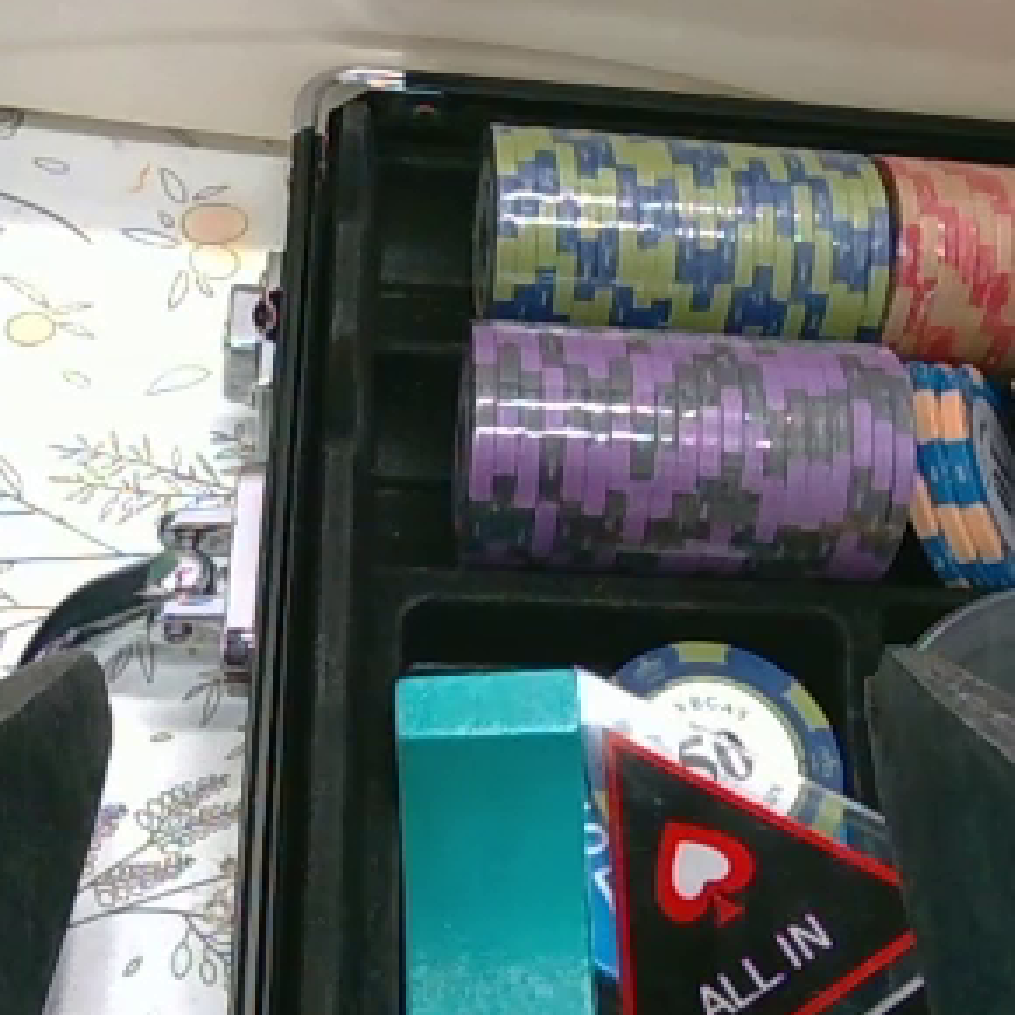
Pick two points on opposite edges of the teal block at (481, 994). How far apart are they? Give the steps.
Physical span ≈ 2.4 cm
Endpoints: (408, 998), (589, 990)
Apparent span = sqrt((589 - 408)^2 + (998 - 990)^2) = 181 px
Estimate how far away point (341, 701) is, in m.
0.175
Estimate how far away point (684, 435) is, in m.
0.201
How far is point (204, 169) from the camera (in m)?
0.276
